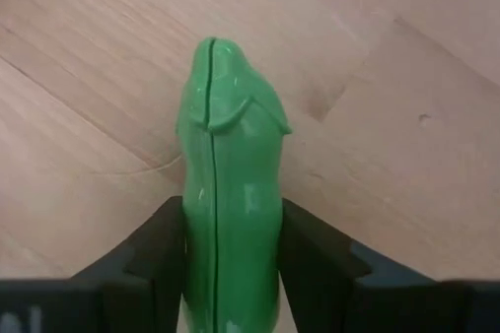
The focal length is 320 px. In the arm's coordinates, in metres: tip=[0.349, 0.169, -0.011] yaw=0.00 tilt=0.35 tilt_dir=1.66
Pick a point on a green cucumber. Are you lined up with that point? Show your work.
Green cucumber: at (229, 184)
Spot straight below the gripper: (234, 206)
Gap right in the image ≈ -0.003 m
Gap up in the image ≈ 0.010 m
Image right, in the arm's axes = (cos(yaw), sin(yaw)) = (cos(0.00), sin(0.00)) = (1.000, 0.000)
Image up, in the arm's axes = (-sin(yaw), cos(yaw)) = (0.000, 1.000)
Move = gap right × image right + gap up × image up = -0.003 × (1.000, 0.000) + 0.010 × (0.000, 1.000) = (-0.003, 0.010) m
Goal = tip + move = (0.349, 0.169) + (-0.003, 0.010) = (0.346, 0.179) m
Length of the move = √((-0.003)² + 0.010²) = 0.010 m
Lined up (within 0.02 m)? 0.010 < 0.02, so yes
